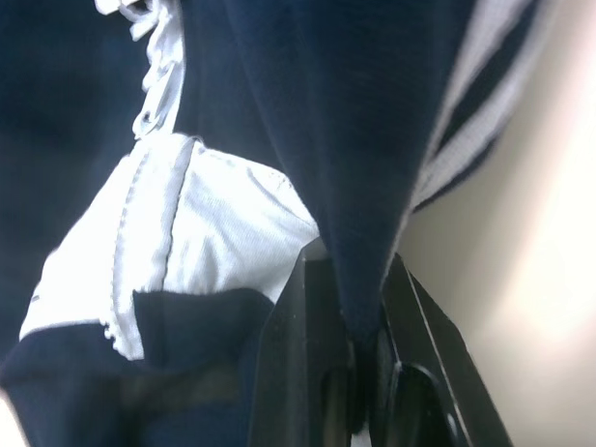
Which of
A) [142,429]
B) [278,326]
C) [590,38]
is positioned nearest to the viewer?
[278,326]

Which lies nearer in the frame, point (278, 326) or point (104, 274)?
point (278, 326)

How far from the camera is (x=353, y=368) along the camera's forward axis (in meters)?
0.062

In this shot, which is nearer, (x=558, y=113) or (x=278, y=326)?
(x=278, y=326)

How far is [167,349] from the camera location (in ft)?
0.332

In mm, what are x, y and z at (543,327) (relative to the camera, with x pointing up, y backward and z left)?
(-28, -102, -67)

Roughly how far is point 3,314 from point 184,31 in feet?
0.413

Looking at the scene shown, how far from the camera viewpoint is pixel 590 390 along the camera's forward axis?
9.7 centimetres

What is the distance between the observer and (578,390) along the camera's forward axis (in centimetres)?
9.8

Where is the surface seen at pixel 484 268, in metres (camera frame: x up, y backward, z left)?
(-0.013, -0.108, -0.053)

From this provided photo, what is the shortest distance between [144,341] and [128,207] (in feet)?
0.119

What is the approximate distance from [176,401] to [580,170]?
0.414 feet

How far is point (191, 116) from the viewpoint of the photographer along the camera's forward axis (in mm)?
119

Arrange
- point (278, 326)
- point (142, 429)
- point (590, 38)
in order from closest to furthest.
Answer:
point (278, 326) → point (590, 38) → point (142, 429)

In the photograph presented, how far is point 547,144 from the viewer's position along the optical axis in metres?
0.096

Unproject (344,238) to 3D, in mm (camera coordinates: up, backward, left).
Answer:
(-3, -68, -8)

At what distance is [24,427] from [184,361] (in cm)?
6.5

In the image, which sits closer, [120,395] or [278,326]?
[278,326]

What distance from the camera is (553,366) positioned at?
101 mm

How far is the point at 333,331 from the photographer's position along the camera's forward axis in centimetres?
6.1

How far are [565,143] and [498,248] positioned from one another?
0.031 meters

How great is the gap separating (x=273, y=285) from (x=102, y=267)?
0.048m

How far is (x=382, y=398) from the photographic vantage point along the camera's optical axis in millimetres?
63
